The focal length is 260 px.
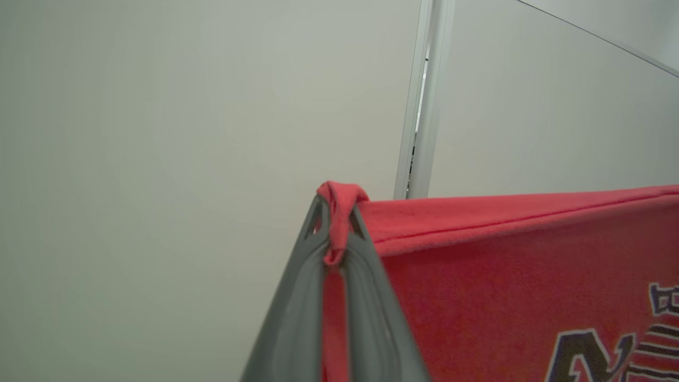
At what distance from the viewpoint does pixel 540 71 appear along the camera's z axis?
57.0cm

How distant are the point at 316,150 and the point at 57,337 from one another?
49.5 centimetres

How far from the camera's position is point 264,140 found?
43.4 centimetres

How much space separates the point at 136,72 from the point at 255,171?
0.232 m

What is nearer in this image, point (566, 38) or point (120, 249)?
point (120, 249)

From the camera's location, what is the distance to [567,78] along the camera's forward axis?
58.4 cm

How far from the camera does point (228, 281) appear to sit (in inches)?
16.95

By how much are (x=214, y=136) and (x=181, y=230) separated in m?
0.159

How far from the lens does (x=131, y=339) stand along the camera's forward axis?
392mm

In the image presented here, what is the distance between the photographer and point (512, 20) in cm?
54.3

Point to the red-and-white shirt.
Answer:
[503, 265]

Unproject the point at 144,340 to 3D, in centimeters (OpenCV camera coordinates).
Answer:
(-31.0, 25.2, 39.7)

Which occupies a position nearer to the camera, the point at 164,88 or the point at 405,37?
the point at 164,88

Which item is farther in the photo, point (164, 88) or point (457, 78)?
point (457, 78)

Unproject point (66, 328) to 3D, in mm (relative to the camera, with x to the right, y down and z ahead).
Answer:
(-415, 221, 366)

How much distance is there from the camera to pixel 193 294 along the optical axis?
417 mm

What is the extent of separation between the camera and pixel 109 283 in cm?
38.2

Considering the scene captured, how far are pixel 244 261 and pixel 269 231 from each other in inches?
2.57
